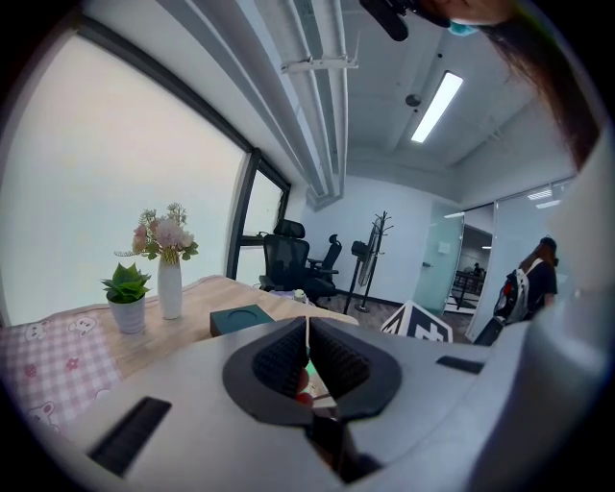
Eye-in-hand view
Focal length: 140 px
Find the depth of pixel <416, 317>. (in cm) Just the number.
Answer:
11.8
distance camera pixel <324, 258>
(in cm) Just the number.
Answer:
298.3
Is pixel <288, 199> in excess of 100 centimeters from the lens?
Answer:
Yes.
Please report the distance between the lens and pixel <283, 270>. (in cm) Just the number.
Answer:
148.3
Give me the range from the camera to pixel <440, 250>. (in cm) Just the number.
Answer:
243.2
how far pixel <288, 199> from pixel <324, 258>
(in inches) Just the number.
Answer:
56.1
